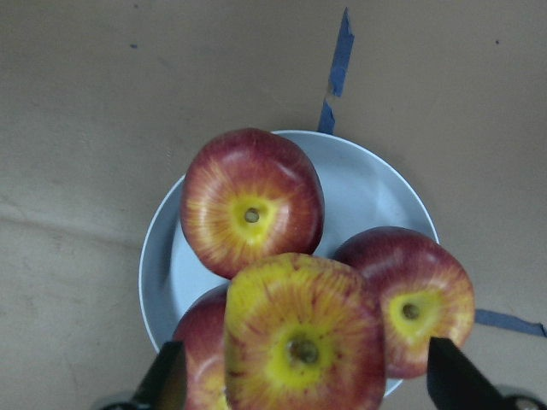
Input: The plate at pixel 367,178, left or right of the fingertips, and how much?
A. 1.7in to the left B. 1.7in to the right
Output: B
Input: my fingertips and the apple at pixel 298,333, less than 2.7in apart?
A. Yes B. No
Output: A
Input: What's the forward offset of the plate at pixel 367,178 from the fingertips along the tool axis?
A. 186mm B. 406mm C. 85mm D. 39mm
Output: C
